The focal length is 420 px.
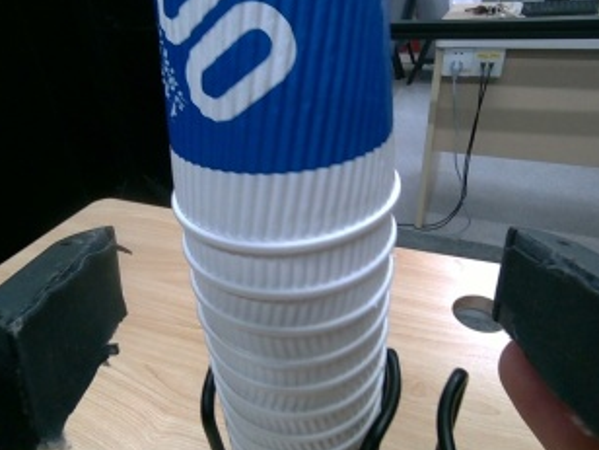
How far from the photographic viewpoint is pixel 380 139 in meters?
0.121

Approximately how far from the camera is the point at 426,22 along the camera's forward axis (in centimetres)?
97.9

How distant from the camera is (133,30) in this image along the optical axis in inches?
47.99

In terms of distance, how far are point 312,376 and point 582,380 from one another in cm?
9.2

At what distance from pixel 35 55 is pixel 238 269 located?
1320mm

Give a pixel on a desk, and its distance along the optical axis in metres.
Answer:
(563,96), 1.291 metres

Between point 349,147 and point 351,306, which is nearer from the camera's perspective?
point 349,147

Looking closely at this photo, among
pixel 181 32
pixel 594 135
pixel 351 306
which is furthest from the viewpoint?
pixel 594 135

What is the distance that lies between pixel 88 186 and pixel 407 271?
1241 millimetres

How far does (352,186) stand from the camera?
11.7 centimetres

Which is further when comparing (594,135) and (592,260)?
(594,135)

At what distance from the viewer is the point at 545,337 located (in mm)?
79

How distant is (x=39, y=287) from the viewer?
66 millimetres

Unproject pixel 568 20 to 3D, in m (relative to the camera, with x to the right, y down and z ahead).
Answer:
(0.547, -0.417, 0.888)

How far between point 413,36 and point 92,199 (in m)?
1.115

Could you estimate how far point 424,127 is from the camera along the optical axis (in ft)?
8.390

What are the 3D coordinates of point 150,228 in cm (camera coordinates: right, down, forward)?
(-20.3, 0.5, 56.4)

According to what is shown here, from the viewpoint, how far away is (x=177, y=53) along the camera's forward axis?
4.15 inches
